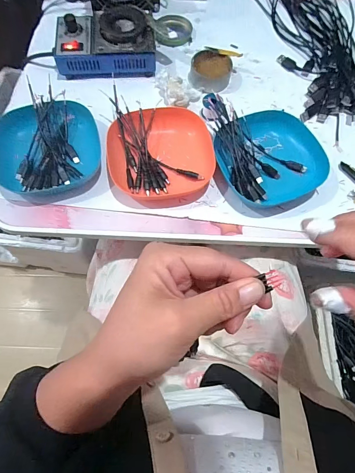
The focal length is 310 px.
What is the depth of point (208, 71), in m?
0.474
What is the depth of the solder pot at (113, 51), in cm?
48.1
